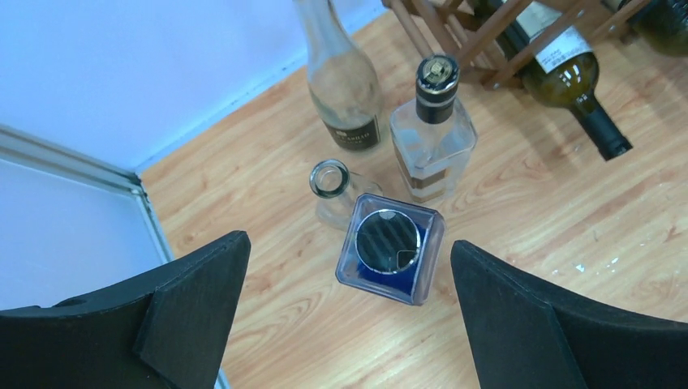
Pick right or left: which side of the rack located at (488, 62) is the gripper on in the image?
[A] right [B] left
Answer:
B
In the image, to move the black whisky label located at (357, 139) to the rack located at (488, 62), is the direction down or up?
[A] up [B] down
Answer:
A
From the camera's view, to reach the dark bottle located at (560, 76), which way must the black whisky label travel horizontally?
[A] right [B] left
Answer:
A
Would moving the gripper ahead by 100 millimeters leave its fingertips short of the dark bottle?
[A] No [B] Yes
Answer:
B
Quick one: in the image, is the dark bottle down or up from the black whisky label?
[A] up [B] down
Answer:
A
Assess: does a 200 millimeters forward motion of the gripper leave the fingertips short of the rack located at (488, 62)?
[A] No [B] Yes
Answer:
B
